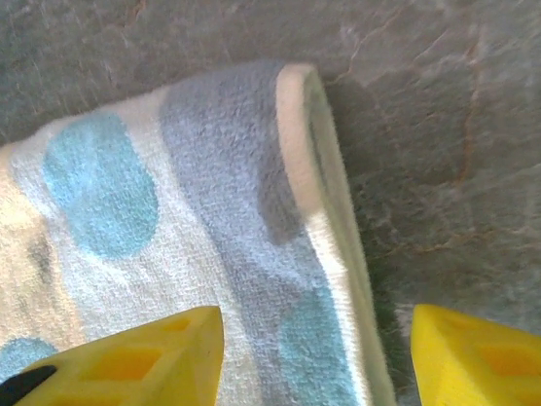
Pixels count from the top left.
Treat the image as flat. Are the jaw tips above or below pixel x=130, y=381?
The jaw tips appear above pixel x=130, y=381 in the image.
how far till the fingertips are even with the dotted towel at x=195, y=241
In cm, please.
Something like 2.2cm.
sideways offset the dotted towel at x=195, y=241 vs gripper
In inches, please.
Probably 1.4in to the left.
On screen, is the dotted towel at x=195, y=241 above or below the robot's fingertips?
The dotted towel at x=195, y=241 appears above the robot's fingertips in the image.
